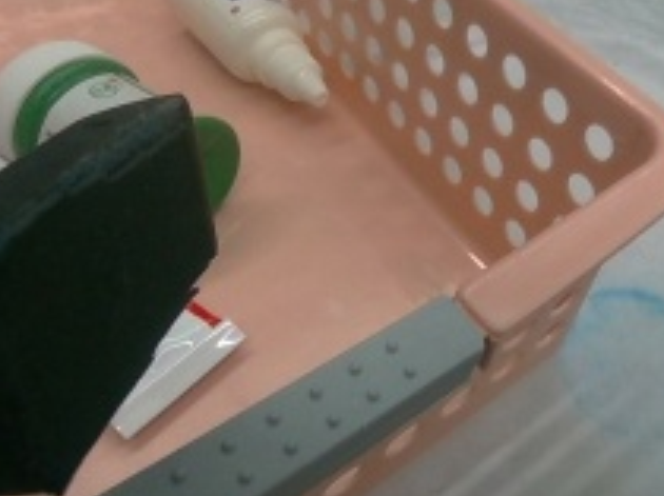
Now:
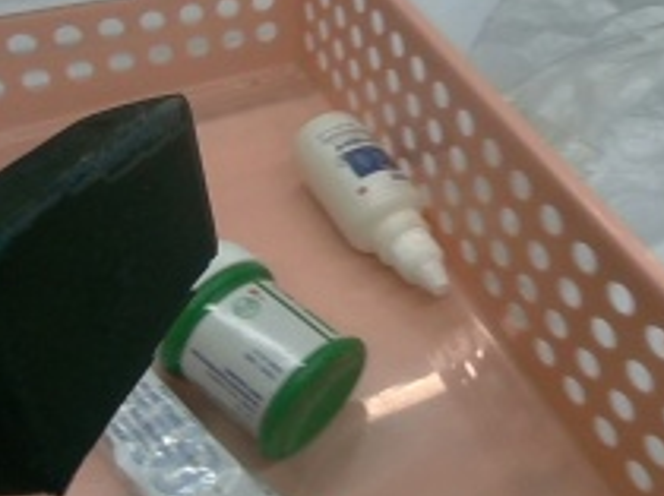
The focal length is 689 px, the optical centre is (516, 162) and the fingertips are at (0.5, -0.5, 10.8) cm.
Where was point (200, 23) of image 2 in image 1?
out of view
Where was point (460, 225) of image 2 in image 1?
[338, 39]
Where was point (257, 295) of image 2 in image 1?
[116, 82]
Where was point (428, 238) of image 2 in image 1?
[305, 53]
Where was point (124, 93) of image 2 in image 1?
out of view
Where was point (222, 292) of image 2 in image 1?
[77, 78]
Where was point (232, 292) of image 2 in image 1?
[87, 79]
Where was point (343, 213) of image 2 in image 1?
[218, 38]
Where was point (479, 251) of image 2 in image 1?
[358, 58]
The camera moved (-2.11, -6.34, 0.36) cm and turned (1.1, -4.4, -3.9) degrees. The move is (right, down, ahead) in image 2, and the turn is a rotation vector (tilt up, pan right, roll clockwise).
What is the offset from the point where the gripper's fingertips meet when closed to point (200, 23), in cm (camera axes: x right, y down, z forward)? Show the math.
In image 1: out of view, so can't triangulate
Depth by eye ≈ 28.7 cm
Right of the camera = (x - centre x) * depth / focal length = (200 - 516) * 28.7 / 689 = -13.2 cm
Down from the camera = (y - centre y) * depth / focal length = (23 - 162) * 28.7 / 689 = -5.8 cm
From the fingertips = (right, down, depth) - fingertips = (-13.2, -5.8, 28.7) - (0.5, -0.5, 10.8) = (-13.7, -5.3, 17.9) cm
Between the fingers? no
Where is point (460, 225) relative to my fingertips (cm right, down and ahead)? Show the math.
In image 1: (338, 39)
Lens distortion: small
Without the rotation = (338, 39) rotated by (-1.1, 4.4, 3.9) degrees = (402, 45)
Parallax in y = 45 - 225 = -180 px
Pixels from centre = 45 - 162 = -117 px
Depth = (focal length * move down - pixels from centre * move ahead) / parallax = (689 * (-6.34) - (-117) * 0.36) / (-180) = (-4368.26 - (-42.12)) / (-180) = -4326.14 / (-180) = 24.0 cm
Right of the camera = (x - centre x) * depth / focal length = (460 - 516) * 24.0 / 689 = -2.0 cm
Down from the camera = (y - centre y) * depth / focal length = (225 - 162) * 24.0 / 689 = 2.2 cm
From the fingertips = (right, down, depth) - fingertips = (-2.0, 2.2, 24.0) - (0.5, -0.5, 10.8) = (-2.5, 2.7, 13.2) cm
Between the fingers? no
